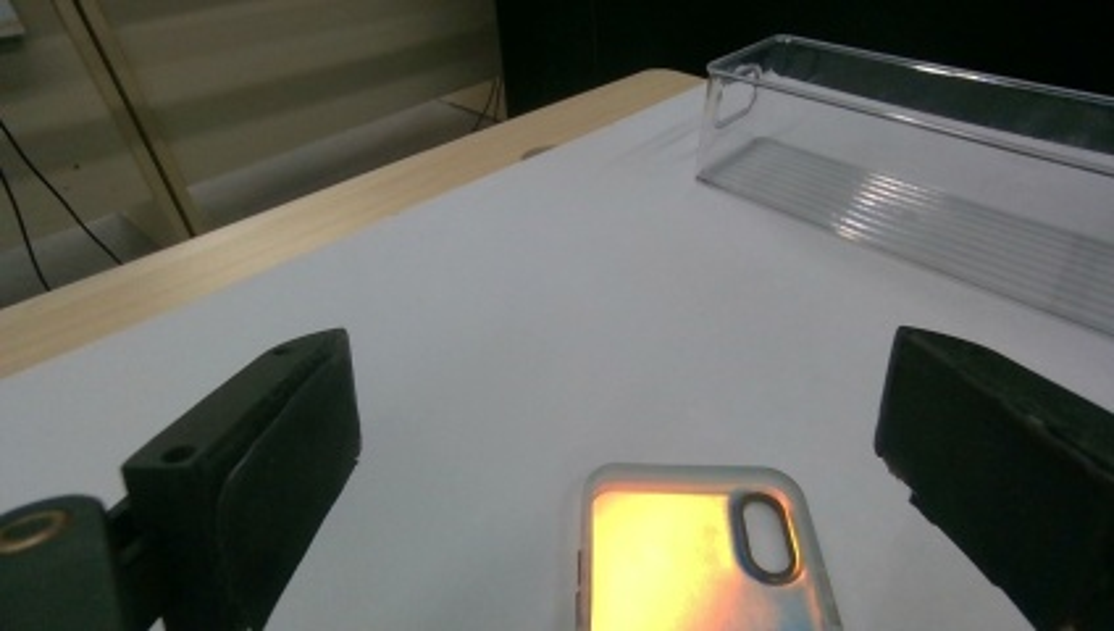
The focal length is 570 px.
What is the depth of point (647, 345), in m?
0.260
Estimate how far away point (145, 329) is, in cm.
26.5
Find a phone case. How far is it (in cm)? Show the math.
Pixel: (702, 558)
Edge pixels: (581, 548), (818, 548)
Span in the image = 818 - 581 = 237 px
Physical span ≈ 7.8 cm
Depth = focal length × physical span / span in the image = 570 × 7.8 / 237 = 18.8 cm
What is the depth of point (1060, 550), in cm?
6.3
